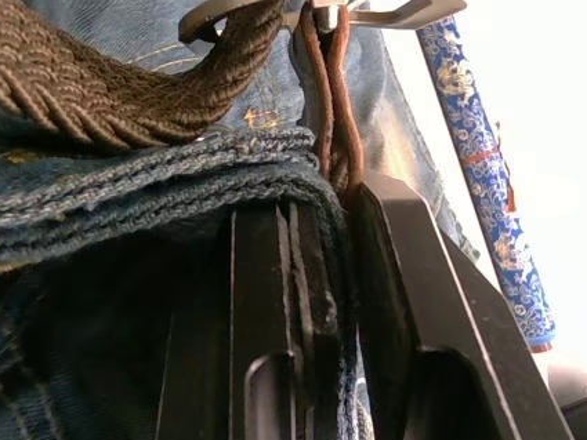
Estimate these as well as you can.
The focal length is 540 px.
> please estimate depth for pixel (326, 357)
0.067m.
> Tell me the distance between the camera and pixel (93, 415).
0.092m.
> How far back is pixel (561, 207) relative to pixel (196, 144), as seen by the camera?
0.644m.
> Distance from camera to pixel (452, 348): does it exceed 0.1m? Return a boolean.
False
